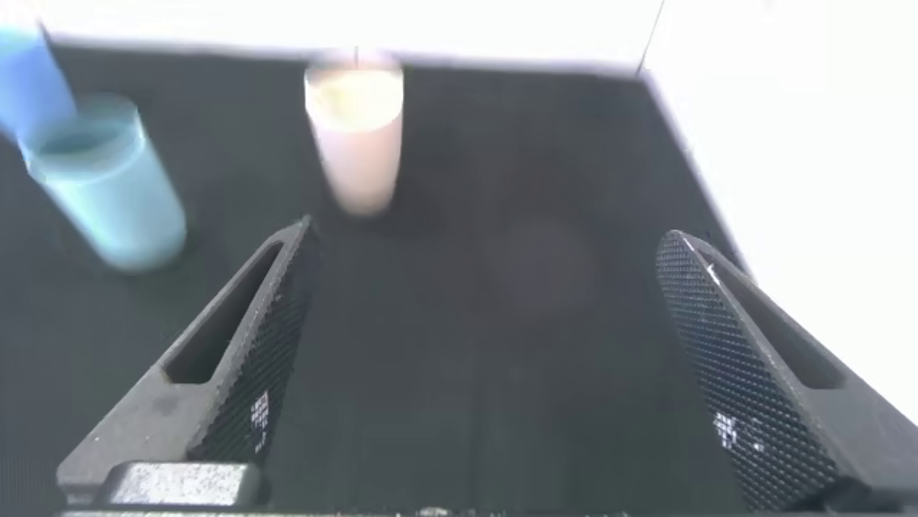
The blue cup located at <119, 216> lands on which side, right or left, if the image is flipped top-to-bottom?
Left.
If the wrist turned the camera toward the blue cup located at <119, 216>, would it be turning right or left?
Left.
